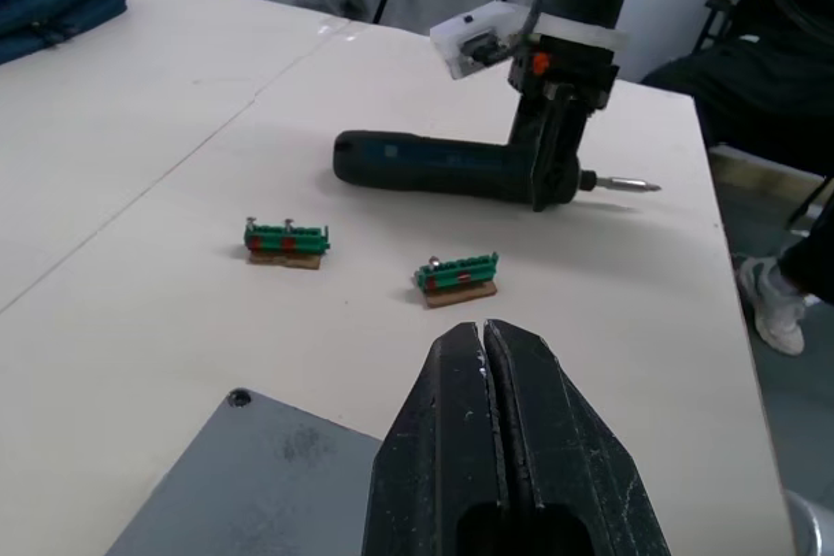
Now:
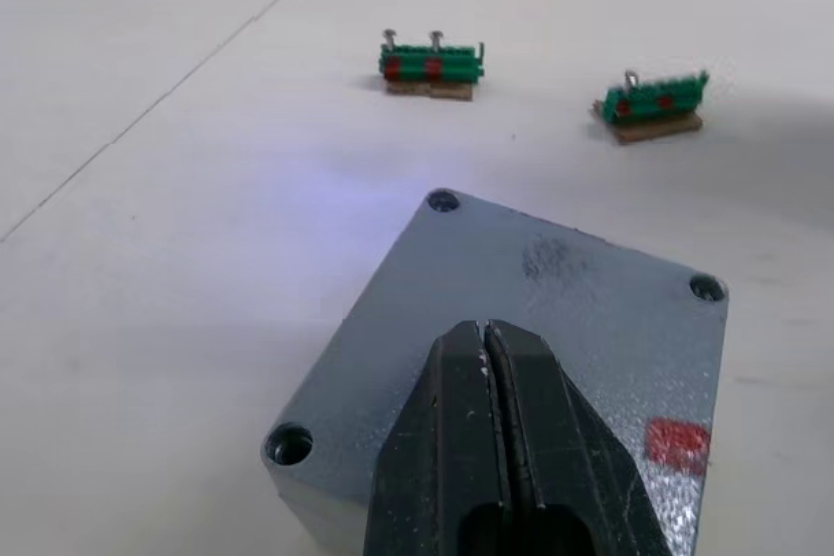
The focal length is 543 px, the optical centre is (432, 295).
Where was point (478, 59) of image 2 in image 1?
[324, 237]
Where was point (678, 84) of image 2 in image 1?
[475, 261]
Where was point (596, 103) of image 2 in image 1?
[415, 273]
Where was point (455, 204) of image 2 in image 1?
[247, 400]
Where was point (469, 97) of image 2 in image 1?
[316, 266]
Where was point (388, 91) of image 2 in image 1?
[250, 260]
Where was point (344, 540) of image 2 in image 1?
out of view
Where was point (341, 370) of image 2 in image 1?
[138, 537]
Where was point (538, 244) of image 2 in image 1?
[298, 432]
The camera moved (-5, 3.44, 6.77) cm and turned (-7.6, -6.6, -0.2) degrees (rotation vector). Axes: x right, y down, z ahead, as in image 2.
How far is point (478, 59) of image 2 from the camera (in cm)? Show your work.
In image 1: (324, 237)
Lens distortion: small
With the camera's turn undone = (324, 237) rotated by (7.6, 6.6, 0.2) degrees = (387, 164)
Shift in y = 164 - 59 = 105 px
Pixels from centre = 164 - 295 = -131 px
Depth = (focal length * move down - pixels from centre * move ahead) / shift = (543 * 3.44 - (-131) * 6.77) / 105 = (1867.92 - (-886.87)) / 105 = 2754.79 / 105 = 26.2 cm
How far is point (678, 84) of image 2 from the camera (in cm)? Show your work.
In image 1: (475, 261)
Lens distortion: small
With the camera's turn undone = (475, 261) rotated by (7.6, 6.6, 0.2) degrees = (540, 187)
Shift in x = 540 - 678 = -138 px
Pixels from centre = 540 - 432 = 108 px
Depth = (focal length * move right - pixels from centre * move ahead) / shift = (543 * (-5) - 108 * 6.77) / (-138) = (-2715 - 731.16) / (-138) = -3446.16 / (-138) = 25.0 cm
